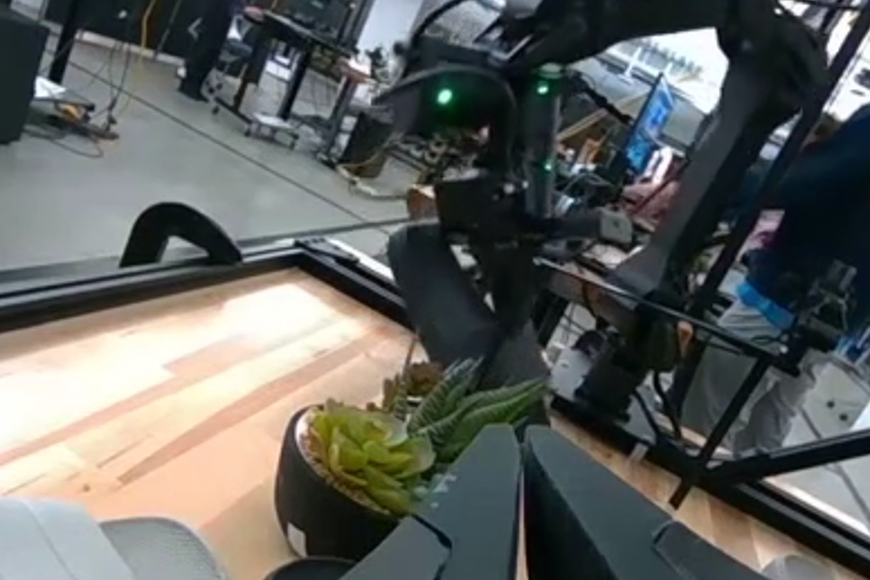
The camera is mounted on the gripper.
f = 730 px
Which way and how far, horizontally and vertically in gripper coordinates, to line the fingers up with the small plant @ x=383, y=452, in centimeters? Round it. The gripper should go 5 cm left and 12 cm down.
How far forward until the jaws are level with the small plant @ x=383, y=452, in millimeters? 220 mm or so.
